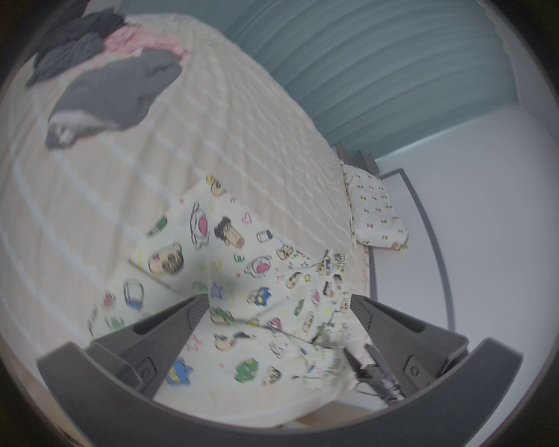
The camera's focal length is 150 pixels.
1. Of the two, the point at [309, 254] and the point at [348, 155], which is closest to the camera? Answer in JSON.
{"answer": "point at [309, 254]"}
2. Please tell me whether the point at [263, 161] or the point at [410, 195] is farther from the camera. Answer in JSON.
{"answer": "point at [410, 195]"}
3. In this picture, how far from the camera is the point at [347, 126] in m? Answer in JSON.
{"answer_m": 1.199}
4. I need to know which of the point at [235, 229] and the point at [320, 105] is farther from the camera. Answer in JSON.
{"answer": "point at [320, 105]"}
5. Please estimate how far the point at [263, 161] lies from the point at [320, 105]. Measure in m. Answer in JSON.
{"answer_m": 1.175}
